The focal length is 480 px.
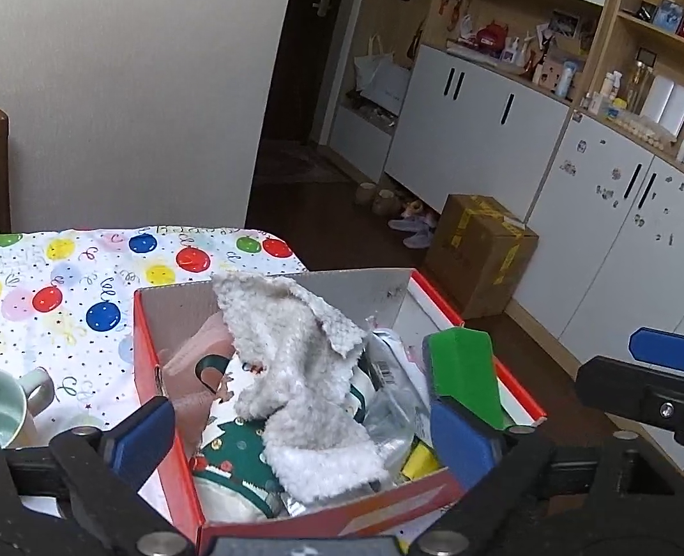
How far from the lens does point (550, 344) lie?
6.118ft

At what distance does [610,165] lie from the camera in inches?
61.52

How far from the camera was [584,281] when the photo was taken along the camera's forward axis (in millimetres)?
1714

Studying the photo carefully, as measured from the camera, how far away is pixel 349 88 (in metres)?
2.923

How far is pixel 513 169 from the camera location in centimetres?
193.8

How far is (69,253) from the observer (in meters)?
0.512

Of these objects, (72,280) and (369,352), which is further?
(72,280)

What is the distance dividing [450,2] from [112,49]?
1910mm

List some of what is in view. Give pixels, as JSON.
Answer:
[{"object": "box", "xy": [174, 426]}]

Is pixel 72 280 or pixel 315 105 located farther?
pixel 315 105

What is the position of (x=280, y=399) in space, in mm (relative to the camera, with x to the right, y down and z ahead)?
(-35, 71, 271)

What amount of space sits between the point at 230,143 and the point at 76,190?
451 millimetres

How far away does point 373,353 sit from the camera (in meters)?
0.370

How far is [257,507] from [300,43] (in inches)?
116.81

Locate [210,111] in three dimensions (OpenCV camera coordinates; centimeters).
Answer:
(-35.1, -45.5, 121.1)

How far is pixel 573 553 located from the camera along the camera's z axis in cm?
5.1

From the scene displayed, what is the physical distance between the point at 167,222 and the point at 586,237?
4.939ft
